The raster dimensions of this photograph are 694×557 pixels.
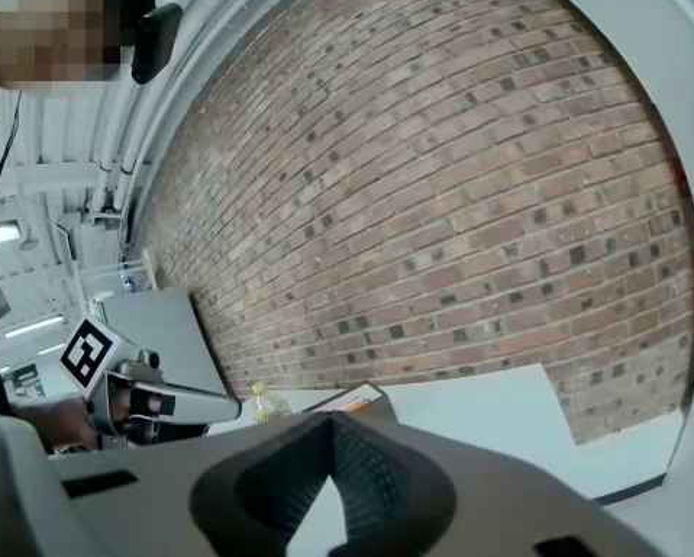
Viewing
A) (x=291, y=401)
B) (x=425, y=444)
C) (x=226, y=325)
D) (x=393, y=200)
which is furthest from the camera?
(x=226, y=325)

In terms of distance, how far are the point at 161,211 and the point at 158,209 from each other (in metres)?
0.08

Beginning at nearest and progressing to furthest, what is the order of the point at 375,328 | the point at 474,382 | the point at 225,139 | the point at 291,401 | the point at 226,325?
the point at 474,382, the point at 375,328, the point at 291,401, the point at 225,139, the point at 226,325

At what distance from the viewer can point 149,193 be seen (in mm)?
1465

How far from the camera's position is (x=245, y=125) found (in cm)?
83.4

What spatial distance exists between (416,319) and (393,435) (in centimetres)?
58.6

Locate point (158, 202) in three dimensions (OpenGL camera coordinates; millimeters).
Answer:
(-1466, 648, -1371)

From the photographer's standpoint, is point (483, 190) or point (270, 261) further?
point (270, 261)

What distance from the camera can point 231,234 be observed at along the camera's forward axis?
0.96 metres

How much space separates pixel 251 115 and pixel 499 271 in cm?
110.2

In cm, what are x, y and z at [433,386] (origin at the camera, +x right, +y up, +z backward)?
(25.3, -30.3, -56.0)

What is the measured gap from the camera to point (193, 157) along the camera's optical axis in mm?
1057

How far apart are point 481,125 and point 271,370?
4.008ft

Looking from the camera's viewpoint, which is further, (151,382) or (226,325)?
(226,325)

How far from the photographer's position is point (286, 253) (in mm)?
818

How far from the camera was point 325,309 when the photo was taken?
77.0 cm

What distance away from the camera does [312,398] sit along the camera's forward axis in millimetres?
781

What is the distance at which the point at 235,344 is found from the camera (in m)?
1.09

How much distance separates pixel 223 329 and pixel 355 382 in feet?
2.73

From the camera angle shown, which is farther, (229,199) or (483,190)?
(229,199)

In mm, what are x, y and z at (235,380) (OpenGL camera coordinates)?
(-692, -623, -1165)

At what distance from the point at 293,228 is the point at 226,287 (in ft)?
1.78

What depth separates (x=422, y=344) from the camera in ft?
2.06
